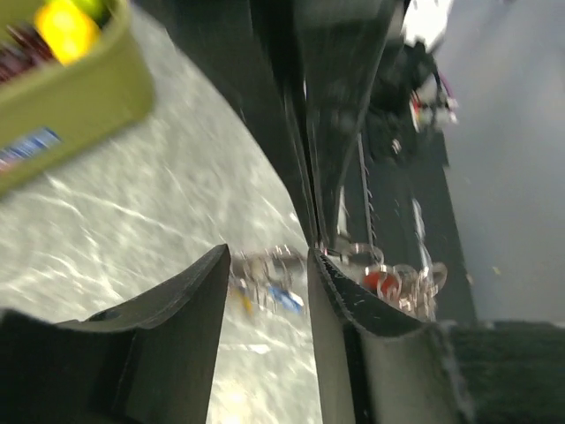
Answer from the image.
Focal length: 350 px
Where along the depth axis is the surface at (389,86), counting from the camera? Roughly is fine. 19 inches
What distance is there between the surface at (154,344) and the surface at (522,411)? Roughly is fine. 2 inches
depth of the surface at (550,62)
Roughly is fine. 23 inches
Please determine whether the surface at (469,344) is closer to the camera than the surface at (154,344). yes
In terms of distance from the camera, does the surface at (139,98) exceed the surface at (522,411)? yes
